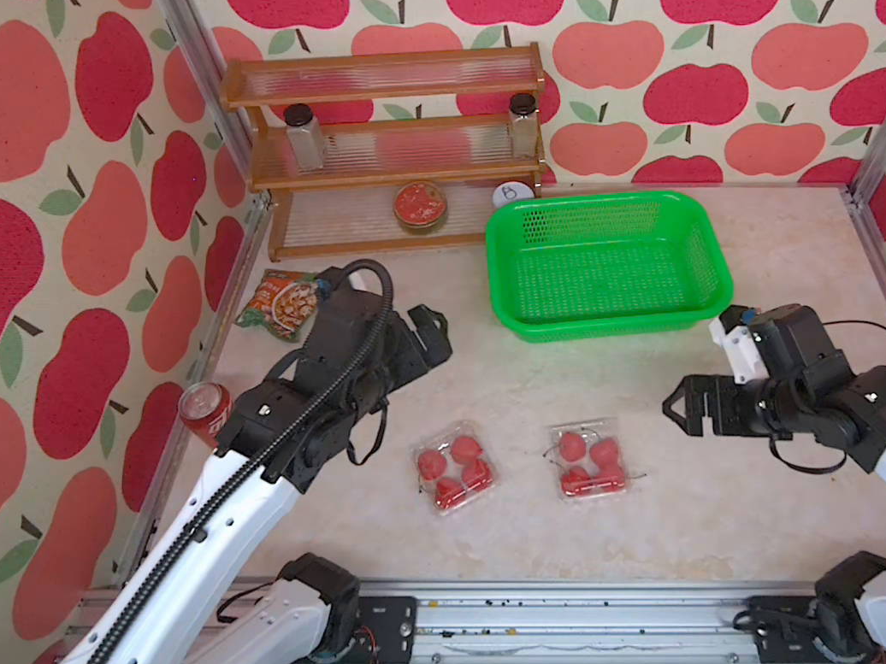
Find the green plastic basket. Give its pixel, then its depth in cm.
(563, 268), 111.0 cm
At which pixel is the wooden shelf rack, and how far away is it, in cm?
(362, 153), 116.8 cm
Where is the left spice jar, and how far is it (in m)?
(304, 135), 0.989 m
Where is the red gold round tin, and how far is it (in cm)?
(420, 205), 114.8 cm
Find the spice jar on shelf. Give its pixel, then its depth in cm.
(523, 129), 101.8 cm
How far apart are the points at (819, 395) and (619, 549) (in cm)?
37.8
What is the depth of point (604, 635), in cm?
76.7
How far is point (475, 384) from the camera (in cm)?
96.3
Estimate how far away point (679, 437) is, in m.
0.91
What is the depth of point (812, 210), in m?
1.20
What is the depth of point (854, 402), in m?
0.54
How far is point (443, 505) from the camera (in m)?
0.81
